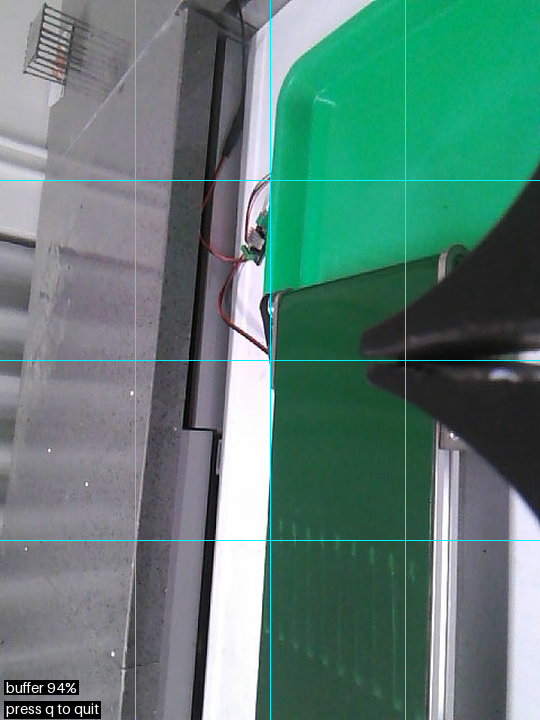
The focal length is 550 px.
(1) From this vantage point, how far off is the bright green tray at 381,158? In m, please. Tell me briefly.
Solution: It's about 0.449 meters away.
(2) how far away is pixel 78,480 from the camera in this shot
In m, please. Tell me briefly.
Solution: Close to 0.707 meters.
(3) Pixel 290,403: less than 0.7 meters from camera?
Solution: yes
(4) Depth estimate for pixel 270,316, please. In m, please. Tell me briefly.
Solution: Approximately 0.445 meters.
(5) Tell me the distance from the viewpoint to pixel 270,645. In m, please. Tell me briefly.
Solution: 0.393 meters, roughly.
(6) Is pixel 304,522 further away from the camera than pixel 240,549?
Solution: no
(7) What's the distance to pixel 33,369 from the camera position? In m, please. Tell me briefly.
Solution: Looks like 0.984 meters.
